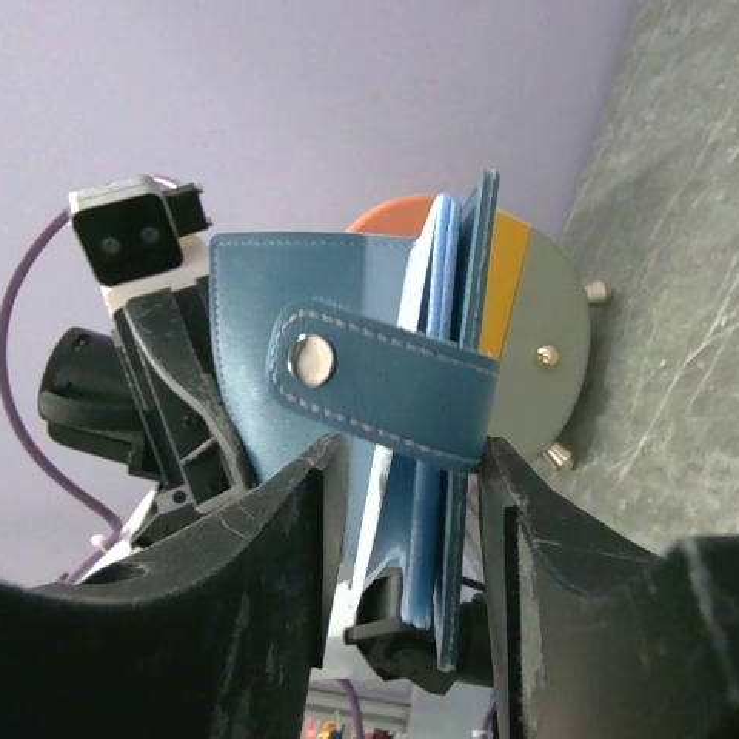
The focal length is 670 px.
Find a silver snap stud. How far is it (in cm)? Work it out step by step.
Location: (310, 362)
Opposite edges: (311, 334), (311, 387)
Apparent size = 387 - 334 = 53 px
Physical size ≈ 1.0 cm
Distance from the camera = focal length * physical size / apparent size = 670 * 1.0 / 53 = 12.6 cm
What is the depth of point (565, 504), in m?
0.100
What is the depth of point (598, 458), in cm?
55.0
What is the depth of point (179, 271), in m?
0.328
